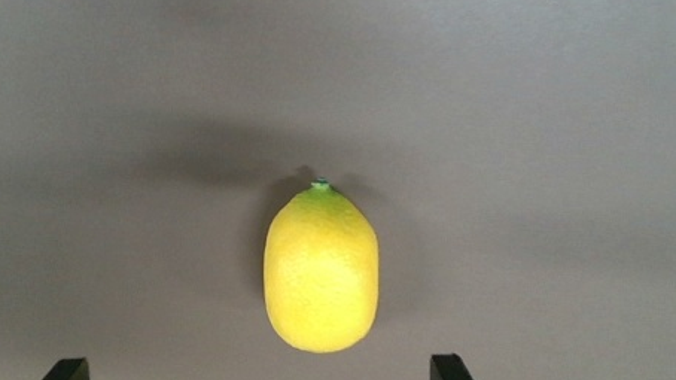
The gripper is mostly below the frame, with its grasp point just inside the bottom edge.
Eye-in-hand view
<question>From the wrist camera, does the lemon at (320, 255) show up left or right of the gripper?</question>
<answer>Right, I think.</answer>
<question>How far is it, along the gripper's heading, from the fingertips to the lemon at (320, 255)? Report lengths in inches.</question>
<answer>The lemon at (320, 255) is 4 in ahead.</answer>
